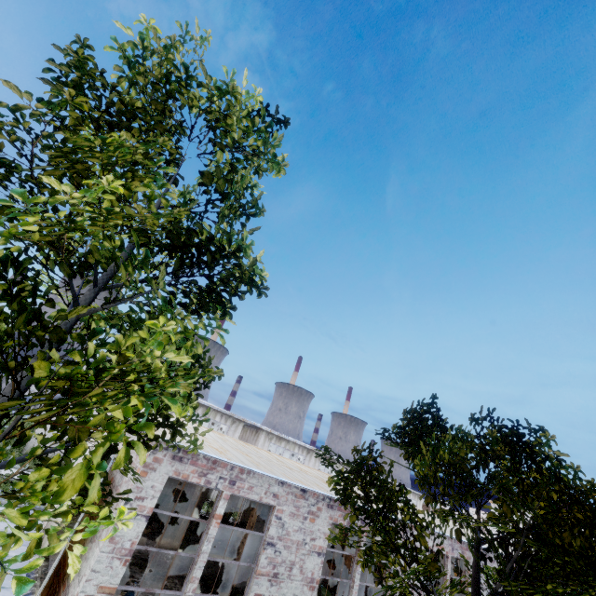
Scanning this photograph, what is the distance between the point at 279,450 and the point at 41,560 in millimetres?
55750

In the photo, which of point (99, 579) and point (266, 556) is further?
point (266, 556)

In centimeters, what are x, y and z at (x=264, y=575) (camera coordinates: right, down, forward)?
(-101, 820, 882)

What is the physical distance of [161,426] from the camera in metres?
4.55

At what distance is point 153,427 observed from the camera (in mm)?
2420

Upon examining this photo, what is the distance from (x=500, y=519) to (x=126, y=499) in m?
7.07

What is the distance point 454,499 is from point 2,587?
42.1ft

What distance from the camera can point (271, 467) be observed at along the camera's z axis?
432 inches

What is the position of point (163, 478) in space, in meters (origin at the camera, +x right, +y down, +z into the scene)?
(-3.53, 4.73, 7.82)

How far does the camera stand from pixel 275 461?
1320cm

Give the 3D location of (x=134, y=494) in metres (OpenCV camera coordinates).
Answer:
(-4.05, 4.85, 7.38)

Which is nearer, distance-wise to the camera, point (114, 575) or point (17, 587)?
point (17, 587)

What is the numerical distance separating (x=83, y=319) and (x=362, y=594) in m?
24.4

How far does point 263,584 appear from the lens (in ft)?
28.7

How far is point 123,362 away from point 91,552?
612 centimetres

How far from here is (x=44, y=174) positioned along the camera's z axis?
3.17m

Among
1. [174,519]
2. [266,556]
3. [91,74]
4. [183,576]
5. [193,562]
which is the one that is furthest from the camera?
[174,519]

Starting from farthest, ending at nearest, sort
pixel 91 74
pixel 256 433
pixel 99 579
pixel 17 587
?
pixel 256 433 > pixel 99 579 > pixel 91 74 > pixel 17 587

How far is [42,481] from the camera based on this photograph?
2.89m

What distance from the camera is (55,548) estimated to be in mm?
2223

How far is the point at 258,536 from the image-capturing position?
11922 millimetres

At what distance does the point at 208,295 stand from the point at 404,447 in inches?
278

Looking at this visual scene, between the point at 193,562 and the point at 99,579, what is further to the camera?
the point at 193,562
